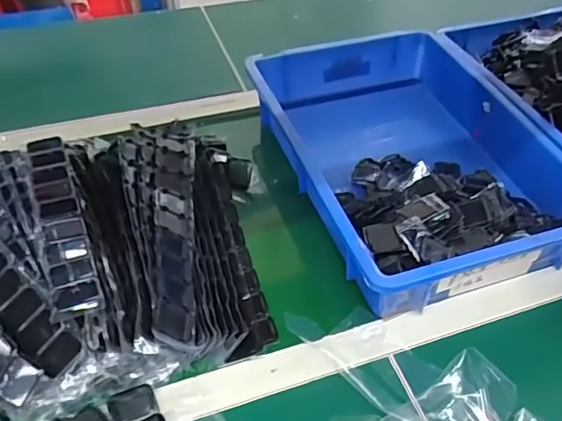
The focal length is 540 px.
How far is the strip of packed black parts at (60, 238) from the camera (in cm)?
55.5
